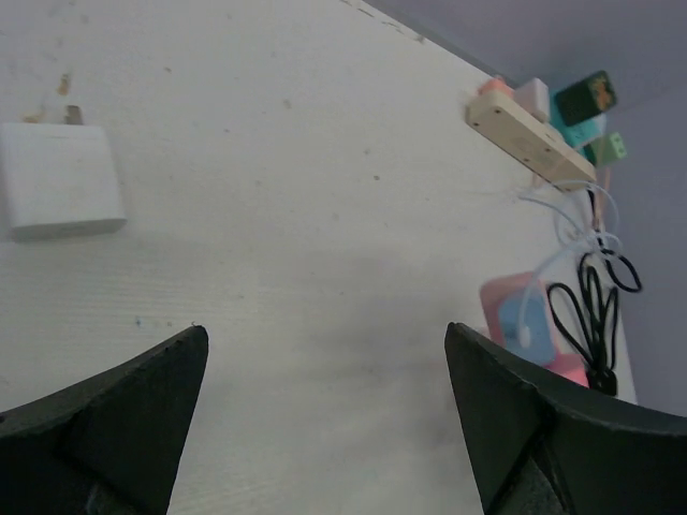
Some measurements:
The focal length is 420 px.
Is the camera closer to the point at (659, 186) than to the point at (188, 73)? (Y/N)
N.
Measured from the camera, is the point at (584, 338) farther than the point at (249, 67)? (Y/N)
Y.
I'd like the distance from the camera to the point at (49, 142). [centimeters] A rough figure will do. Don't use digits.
Twenty-two centimetres.
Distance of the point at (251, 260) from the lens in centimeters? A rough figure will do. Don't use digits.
Thirty-one centimetres.
